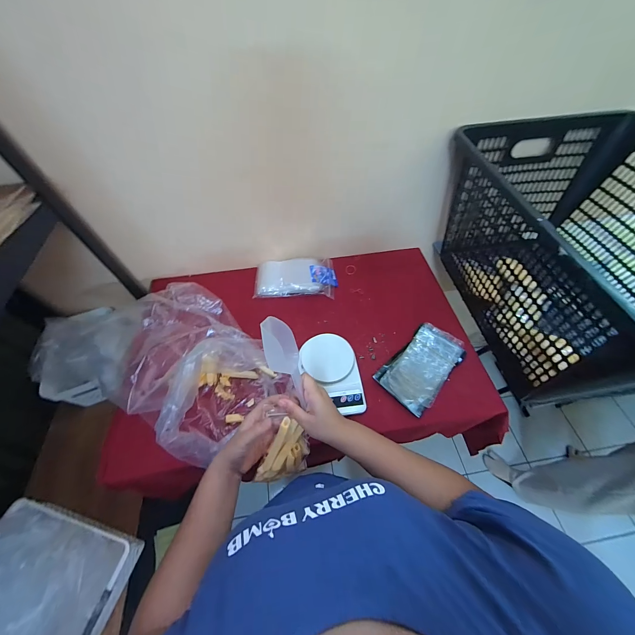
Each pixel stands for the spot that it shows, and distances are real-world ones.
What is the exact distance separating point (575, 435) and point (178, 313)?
5.900ft

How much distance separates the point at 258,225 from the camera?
0.845 metres

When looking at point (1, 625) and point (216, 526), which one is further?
point (1, 625)

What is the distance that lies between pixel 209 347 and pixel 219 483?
8.13 inches

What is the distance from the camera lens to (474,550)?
213mm

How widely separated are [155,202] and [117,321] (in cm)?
31.5

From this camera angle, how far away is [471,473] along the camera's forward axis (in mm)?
1230

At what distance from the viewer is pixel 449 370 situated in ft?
1.922

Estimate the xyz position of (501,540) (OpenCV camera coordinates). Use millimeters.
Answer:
(148, 180, 217)

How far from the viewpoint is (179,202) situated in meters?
0.726

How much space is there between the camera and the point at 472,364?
592 millimetres

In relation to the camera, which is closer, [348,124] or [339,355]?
[339,355]

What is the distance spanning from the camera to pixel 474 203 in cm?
54.0

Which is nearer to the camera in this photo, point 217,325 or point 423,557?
point 423,557

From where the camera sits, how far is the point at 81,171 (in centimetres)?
55.6

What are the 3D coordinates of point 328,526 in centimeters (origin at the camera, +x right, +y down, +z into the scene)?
(1.1, 20.4, 26.2)

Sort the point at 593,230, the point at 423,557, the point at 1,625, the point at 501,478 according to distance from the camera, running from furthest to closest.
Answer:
the point at 501,478 → the point at 593,230 → the point at 1,625 → the point at 423,557

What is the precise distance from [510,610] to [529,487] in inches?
51.56

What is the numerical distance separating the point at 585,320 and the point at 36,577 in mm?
993

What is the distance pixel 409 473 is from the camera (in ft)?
1.266

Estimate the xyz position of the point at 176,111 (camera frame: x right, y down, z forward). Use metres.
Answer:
(-0.337, -0.492, 0.640)

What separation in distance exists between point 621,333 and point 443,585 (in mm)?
338

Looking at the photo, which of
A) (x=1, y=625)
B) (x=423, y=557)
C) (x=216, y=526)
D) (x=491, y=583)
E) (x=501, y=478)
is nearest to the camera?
(x=491, y=583)
